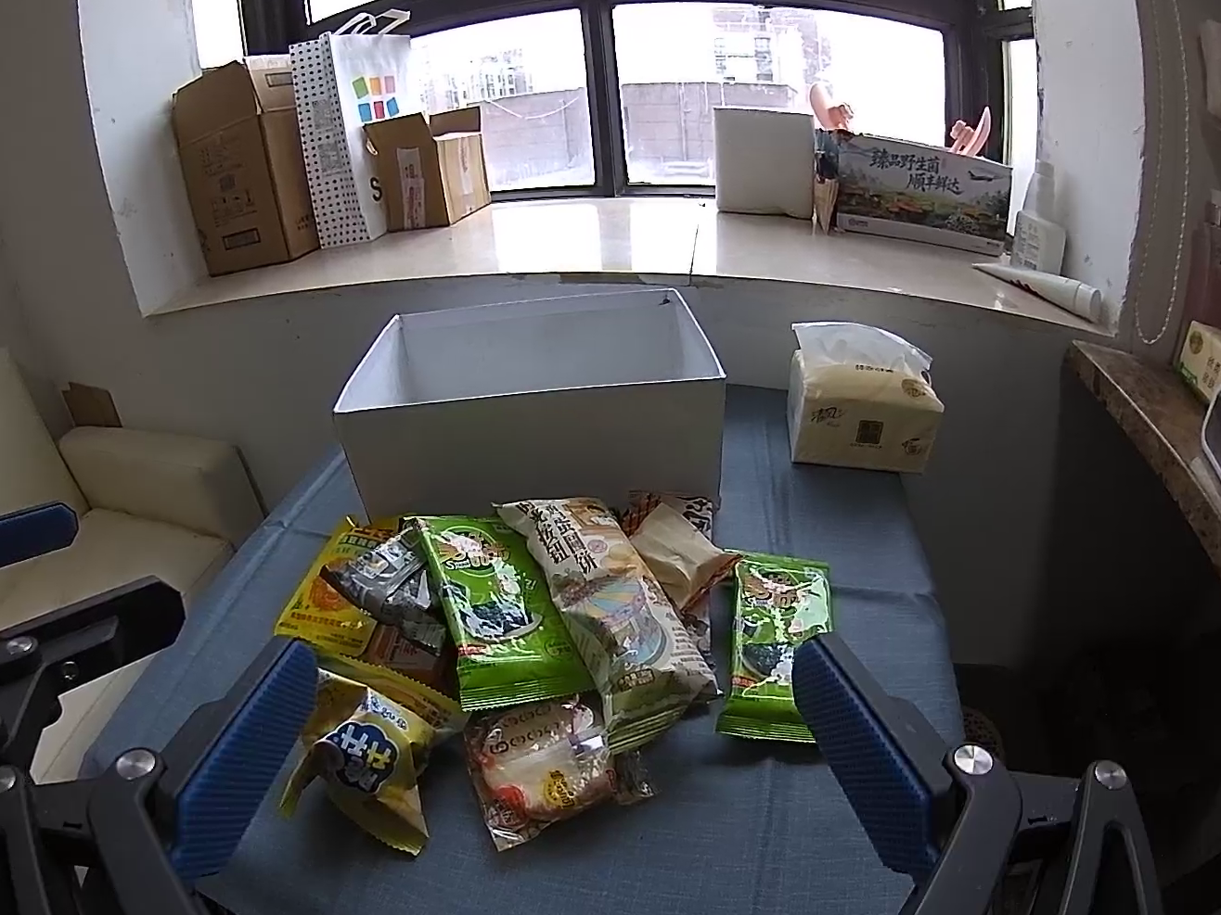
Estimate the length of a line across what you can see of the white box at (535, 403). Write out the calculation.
True span ~ 28.5 cm
Edge pixels: (333, 415), (724, 392)
Apparent span = sqrt((724 - 333)**2 + (415 - 392)**2) = 392 px
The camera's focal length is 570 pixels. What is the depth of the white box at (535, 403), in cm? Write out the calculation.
Distance from the camera = focal length * true span / apparent span = 570 * 28.5 / 392 = 41.4 cm
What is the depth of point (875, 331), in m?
0.41
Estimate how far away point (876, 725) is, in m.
0.08
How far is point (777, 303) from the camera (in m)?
0.55
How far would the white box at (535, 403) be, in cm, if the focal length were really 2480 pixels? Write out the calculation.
Distance from the camera = focal length * true span / apparent span = 2480 * 28.5 / 392 = 180.3 cm
